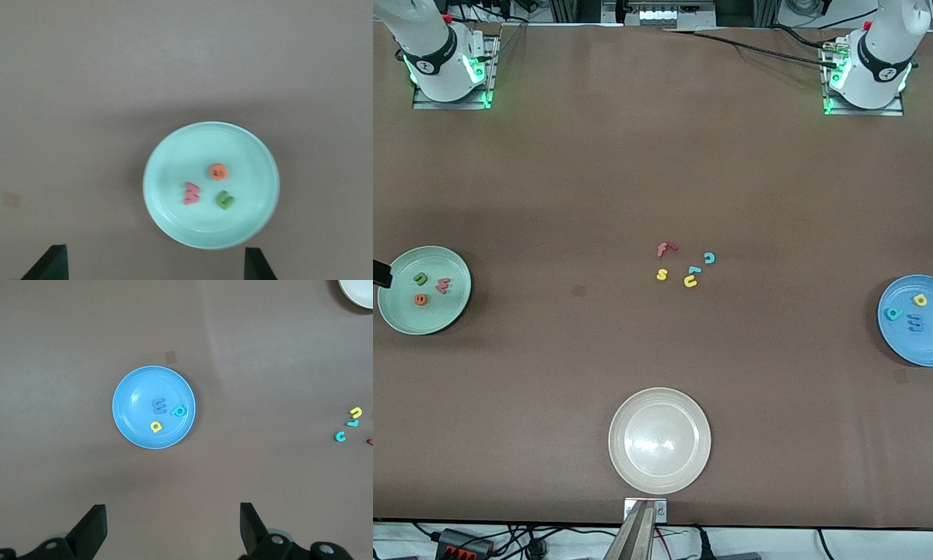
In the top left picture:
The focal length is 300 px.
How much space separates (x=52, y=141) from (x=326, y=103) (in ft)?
1.366

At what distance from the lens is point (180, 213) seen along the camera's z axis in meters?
0.475

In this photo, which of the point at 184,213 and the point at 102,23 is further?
the point at 184,213

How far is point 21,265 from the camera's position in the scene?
50.5cm

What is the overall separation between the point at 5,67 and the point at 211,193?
1.195 ft

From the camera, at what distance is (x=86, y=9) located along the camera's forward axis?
0.423 m

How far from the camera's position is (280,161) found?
46.1 cm

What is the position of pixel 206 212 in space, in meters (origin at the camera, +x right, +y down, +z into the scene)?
(0.030, 0.114, 0.475)

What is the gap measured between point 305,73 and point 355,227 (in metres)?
0.255

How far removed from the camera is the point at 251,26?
425 mm

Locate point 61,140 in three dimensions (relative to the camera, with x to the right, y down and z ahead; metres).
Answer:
(-0.193, 0.000, 0.461)

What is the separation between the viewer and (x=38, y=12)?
1.393 feet

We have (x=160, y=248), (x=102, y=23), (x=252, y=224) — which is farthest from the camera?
(x=160, y=248)

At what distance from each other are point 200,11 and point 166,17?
4.9cm

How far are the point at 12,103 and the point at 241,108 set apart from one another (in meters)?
0.347

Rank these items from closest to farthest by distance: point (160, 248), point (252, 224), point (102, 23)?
1. point (102, 23)
2. point (252, 224)
3. point (160, 248)

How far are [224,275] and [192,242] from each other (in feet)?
0.301

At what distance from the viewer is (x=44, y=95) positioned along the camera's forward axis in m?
0.448

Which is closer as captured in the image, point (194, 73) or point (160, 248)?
point (194, 73)

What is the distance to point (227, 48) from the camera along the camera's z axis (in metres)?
0.431

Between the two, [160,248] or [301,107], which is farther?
[160,248]

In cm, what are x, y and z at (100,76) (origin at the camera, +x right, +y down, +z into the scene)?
(-12.6, -9.3, 44.2)

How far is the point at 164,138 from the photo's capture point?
459mm
